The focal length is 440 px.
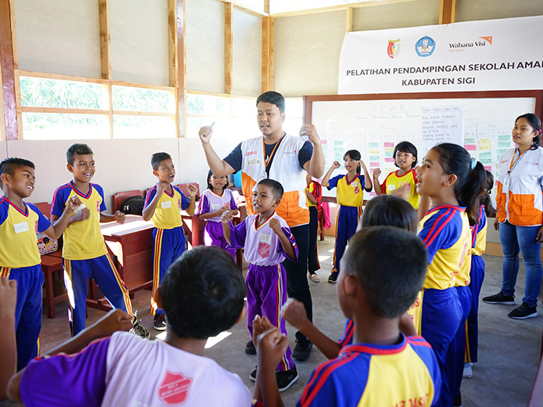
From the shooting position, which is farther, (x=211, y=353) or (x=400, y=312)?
(x=211, y=353)

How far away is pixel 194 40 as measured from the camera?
712 cm

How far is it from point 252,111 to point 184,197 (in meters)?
4.99

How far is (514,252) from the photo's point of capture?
397 cm

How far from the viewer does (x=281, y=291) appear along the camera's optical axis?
2.64 meters

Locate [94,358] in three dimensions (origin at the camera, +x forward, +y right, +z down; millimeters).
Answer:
(950, -379, 332)

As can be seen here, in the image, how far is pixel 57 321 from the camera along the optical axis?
3744 millimetres

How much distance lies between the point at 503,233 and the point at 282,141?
2.42m

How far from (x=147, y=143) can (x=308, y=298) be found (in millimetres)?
4216

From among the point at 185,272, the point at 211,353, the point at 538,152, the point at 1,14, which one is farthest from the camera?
the point at 1,14

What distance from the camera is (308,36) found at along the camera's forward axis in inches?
319

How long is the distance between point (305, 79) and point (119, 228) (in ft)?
17.5

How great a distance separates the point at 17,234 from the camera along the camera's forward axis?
100 inches

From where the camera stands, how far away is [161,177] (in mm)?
3661

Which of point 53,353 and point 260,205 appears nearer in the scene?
point 53,353

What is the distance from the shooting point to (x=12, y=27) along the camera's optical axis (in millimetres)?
4676

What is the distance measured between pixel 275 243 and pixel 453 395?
4.08ft

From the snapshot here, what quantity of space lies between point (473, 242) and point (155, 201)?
2.35 m

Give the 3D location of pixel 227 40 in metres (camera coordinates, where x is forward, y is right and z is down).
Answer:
(7.73, -0.77, -2.85)

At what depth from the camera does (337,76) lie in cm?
794

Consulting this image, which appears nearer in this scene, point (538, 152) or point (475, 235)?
point (475, 235)

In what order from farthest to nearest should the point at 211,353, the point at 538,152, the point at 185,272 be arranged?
the point at 538,152 → the point at 211,353 → the point at 185,272

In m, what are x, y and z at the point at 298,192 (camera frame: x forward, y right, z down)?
(2.87, 0.18, -0.07)
